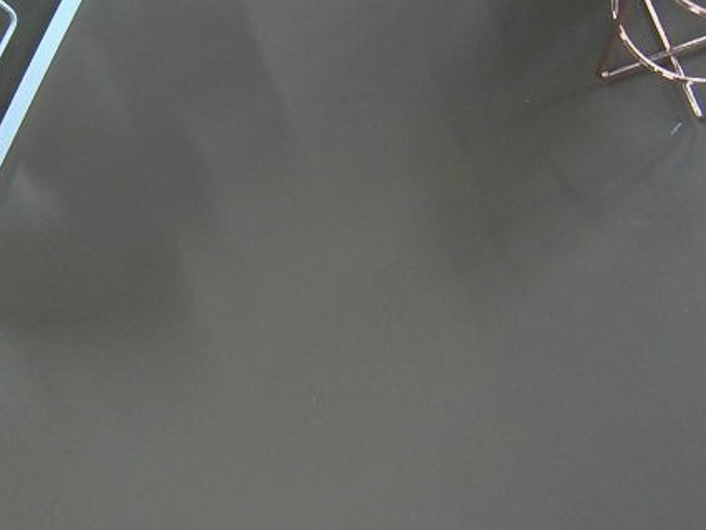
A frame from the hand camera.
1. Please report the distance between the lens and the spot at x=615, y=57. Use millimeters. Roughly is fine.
436 millimeters.
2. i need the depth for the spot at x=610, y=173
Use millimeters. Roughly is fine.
The spot at x=610, y=173 sits about 424 millimeters away.
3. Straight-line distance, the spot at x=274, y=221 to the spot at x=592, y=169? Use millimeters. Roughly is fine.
Estimated: 181 millimeters.
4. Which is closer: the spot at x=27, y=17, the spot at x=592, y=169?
Closer: the spot at x=592, y=169
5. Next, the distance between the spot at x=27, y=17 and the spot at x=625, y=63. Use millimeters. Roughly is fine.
approx 357 millimeters
